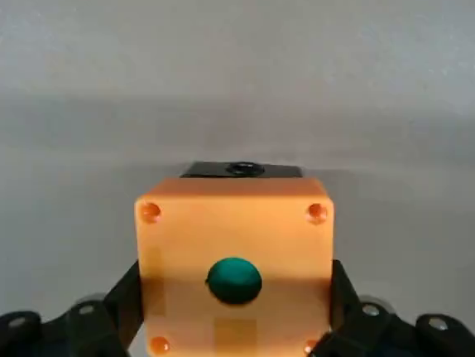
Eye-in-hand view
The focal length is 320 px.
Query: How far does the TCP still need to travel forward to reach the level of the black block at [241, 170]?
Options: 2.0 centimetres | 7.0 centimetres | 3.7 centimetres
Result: 3.7 centimetres
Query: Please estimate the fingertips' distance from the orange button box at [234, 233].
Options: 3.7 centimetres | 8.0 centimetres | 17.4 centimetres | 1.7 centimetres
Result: 3.7 centimetres
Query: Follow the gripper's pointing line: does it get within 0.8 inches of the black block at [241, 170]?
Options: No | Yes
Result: No
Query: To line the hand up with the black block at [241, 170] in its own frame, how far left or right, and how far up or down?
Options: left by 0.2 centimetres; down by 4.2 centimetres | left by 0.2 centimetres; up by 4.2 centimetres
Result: left by 0.2 centimetres; up by 4.2 centimetres
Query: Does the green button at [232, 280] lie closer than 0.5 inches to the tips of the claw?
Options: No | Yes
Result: No
